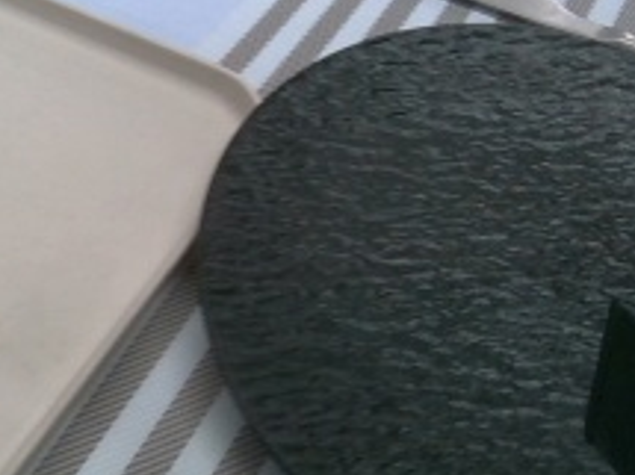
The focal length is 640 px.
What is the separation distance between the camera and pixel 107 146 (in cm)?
24.6

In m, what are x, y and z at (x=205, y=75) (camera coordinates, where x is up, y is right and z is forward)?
(0.065, -0.046, 0.260)

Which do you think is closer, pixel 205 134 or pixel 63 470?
pixel 63 470

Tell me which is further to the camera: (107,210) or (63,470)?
(107,210)

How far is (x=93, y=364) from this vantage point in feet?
0.618

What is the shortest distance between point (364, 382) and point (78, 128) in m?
0.152

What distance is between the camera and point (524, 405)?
19.2cm

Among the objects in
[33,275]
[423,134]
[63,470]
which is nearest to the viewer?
[63,470]

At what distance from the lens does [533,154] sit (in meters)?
0.244

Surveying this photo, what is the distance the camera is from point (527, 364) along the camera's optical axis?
0.655ft

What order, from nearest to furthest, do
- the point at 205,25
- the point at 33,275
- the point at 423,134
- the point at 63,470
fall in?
1. the point at 63,470
2. the point at 33,275
3. the point at 423,134
4. the point at 205,25

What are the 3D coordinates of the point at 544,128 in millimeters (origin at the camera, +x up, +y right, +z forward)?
(39, 80, 249)

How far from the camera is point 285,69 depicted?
0.917 ft

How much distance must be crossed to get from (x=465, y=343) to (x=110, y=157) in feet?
0.477

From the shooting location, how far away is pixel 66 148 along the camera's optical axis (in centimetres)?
24.3

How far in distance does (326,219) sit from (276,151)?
0.102 feet

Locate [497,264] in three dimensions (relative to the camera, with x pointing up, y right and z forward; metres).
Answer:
(-0.009, 0.057, 0.218)

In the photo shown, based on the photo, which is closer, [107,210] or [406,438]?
[406,438]

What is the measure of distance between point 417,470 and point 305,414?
33 mm

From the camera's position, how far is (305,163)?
227 millimetres

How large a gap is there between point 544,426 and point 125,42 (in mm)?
215

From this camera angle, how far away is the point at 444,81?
25.5 centimetres

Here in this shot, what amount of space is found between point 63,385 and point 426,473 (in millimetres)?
112
